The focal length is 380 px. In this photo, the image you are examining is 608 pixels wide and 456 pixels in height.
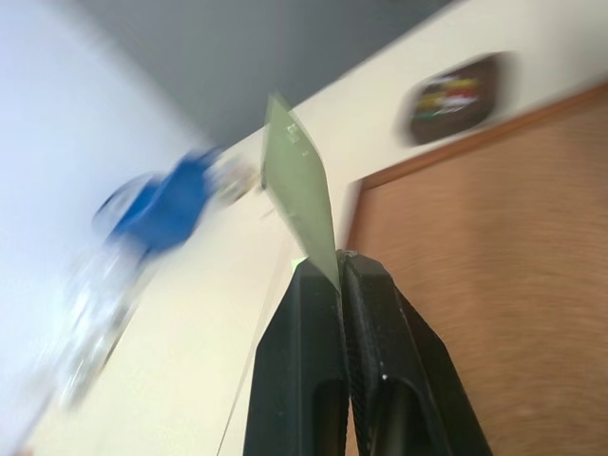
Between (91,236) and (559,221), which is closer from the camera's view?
(559,221)

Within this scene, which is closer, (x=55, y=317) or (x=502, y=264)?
(x=502, y=264)

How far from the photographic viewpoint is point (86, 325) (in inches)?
21.12

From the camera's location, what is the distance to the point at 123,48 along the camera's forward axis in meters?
0.82

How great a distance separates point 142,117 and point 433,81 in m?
0.69

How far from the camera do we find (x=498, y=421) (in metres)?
0.15

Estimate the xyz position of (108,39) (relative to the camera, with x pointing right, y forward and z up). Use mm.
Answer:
(-429, 807, 420)

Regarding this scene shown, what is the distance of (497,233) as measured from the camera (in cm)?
20.9

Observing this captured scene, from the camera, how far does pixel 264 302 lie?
35.0cm

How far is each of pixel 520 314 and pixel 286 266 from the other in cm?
22.6

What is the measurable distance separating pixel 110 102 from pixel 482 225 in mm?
824

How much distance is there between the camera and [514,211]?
21.1cm

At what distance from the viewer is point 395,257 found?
0.814 ft

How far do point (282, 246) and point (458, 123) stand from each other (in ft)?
0.67

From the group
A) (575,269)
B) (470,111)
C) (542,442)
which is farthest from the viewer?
(470,111)

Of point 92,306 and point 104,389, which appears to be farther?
point 92,306

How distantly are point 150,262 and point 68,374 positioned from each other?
0.22 metres

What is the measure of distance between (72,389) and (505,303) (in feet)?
1.79

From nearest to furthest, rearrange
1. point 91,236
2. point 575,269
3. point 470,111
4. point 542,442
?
point 542,442 → point 575,269 → point 470,111 → point 91,236

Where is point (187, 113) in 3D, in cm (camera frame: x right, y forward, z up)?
(-28.7, 91.2, 28.8)

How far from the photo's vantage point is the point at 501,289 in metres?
0.18

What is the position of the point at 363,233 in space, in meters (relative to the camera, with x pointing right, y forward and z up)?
(0.045, 0.289, -0.002)

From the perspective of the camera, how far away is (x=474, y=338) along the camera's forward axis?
17.8 cm
